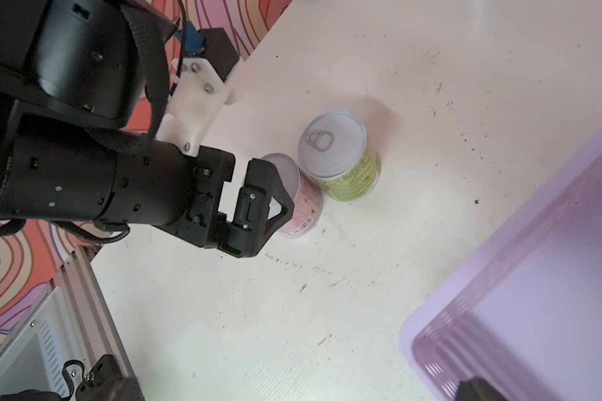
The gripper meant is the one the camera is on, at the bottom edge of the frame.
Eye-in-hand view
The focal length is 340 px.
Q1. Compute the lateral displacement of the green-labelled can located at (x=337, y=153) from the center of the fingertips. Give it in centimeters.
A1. Right 3.3 cm.

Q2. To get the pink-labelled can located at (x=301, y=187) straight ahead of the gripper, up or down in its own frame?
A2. Down.

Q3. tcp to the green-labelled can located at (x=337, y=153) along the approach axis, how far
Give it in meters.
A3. 0.268 m.

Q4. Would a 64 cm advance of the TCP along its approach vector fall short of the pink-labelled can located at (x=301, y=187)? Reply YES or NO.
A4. NO.

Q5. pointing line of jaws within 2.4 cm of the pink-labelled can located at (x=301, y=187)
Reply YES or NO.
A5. NO.

